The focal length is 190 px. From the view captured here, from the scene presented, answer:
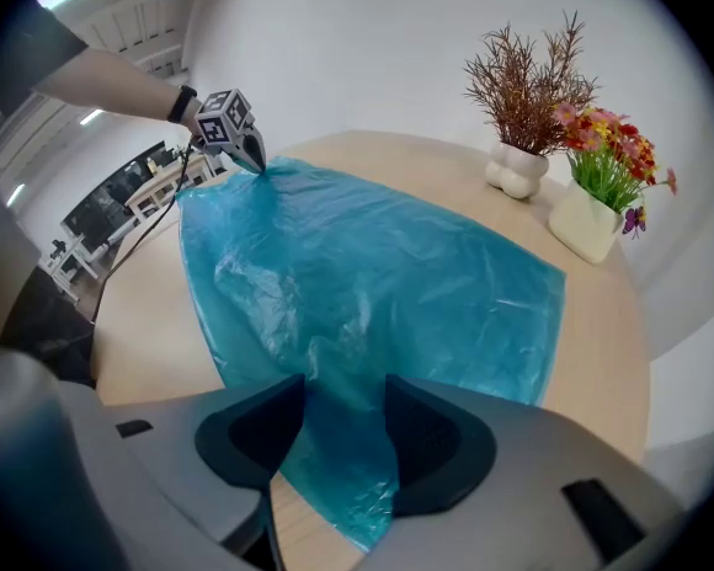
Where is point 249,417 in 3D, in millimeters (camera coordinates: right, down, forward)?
(-37, 47, 51)

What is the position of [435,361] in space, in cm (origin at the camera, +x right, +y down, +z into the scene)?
(5.5, 5.3, 12.0)

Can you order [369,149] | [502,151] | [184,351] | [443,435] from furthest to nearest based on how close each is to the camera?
1. [369,149]
2. [502,151]
3. [184,351]
4. [443,435]

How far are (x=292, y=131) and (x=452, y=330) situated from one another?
5.161ft

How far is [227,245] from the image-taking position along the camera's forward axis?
17.5 centimetres

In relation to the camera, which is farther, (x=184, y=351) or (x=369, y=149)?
(x=369, y=149)

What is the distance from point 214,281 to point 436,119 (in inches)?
31.92

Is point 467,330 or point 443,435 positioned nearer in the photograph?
point 443,435

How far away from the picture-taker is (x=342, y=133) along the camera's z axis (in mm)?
674

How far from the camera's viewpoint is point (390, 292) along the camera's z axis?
0.446 feet

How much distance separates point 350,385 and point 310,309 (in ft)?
0.194

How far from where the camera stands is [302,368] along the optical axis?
4.44 inches

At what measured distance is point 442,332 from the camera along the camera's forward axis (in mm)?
129

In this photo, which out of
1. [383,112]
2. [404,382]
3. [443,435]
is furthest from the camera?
[383,112]

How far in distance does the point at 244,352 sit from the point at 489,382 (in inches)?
7.25

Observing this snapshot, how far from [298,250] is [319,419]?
13.3 cm

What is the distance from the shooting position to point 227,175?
0.445 m

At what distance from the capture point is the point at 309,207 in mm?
209

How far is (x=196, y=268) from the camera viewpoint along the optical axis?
156mm

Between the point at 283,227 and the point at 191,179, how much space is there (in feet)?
17.570

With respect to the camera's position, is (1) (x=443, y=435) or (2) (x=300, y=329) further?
(2) (x=300, y=329)

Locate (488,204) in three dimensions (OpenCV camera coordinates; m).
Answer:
(0.202, -0.122, 0.240)

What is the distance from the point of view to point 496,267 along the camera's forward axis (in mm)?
161
